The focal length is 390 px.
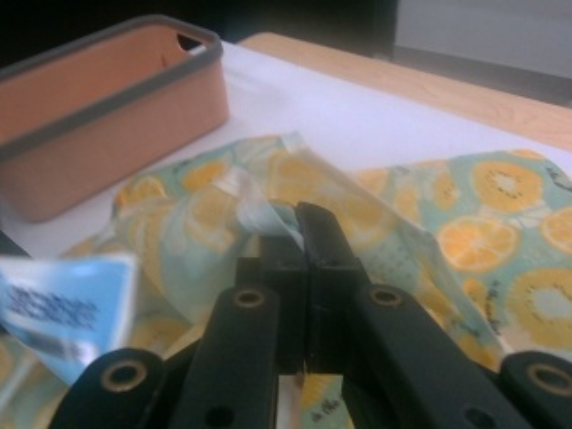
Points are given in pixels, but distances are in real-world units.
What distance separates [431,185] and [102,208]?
286mm

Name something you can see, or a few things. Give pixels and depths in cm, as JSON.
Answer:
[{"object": "printed cloth", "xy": [274, 210], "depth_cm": 11.1}]

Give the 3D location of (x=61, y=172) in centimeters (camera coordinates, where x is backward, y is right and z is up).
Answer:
(-33.3, -20.1, 3.8)

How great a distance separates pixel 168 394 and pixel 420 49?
194.6 cm

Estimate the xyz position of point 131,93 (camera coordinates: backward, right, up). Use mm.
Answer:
(-335, -138, 107)

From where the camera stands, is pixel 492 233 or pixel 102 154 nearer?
pixel 492 233

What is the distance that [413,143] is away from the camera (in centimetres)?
36.9

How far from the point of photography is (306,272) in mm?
82

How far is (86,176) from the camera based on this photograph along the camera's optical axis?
351 millimetres

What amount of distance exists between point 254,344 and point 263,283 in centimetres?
2.2

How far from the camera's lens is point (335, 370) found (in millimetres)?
80

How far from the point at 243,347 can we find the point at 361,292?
2.6 cm

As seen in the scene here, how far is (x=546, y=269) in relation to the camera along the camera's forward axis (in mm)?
229

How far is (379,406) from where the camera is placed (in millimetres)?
63

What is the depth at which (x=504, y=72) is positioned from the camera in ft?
5.052

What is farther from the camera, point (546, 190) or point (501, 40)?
point (501, 40)

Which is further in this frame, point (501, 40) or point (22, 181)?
point (501, 40)

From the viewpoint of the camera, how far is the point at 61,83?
47.0 centimetres
